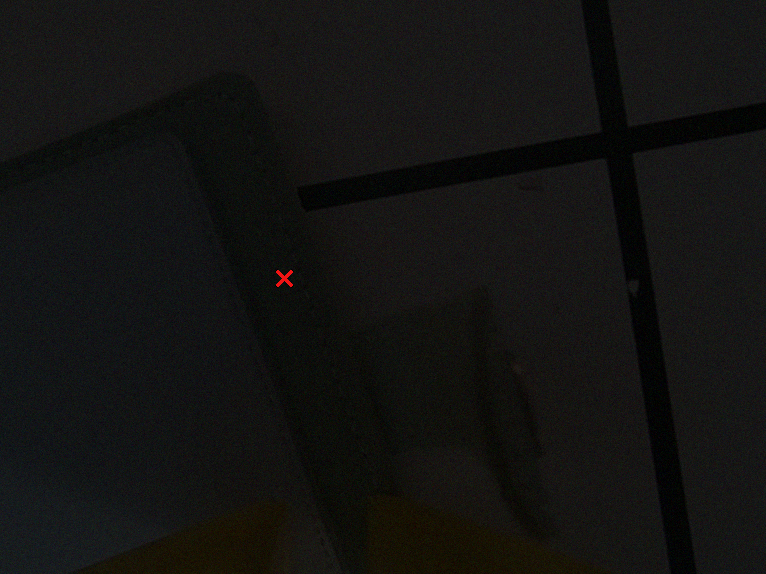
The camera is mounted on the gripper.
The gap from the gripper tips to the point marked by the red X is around 39 mm.
